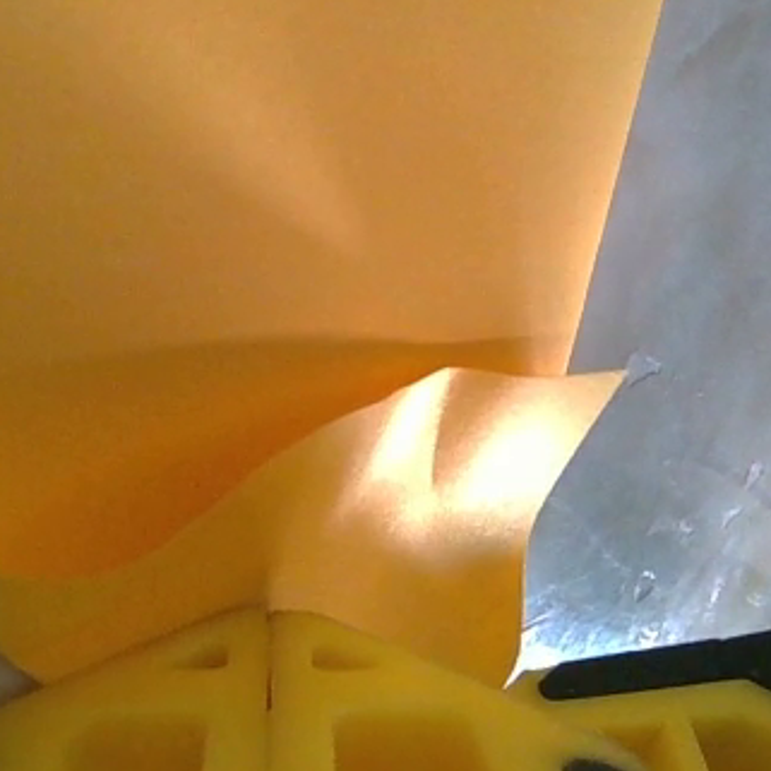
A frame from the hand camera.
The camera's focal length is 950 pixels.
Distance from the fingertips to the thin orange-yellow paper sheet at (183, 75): 58 mm.
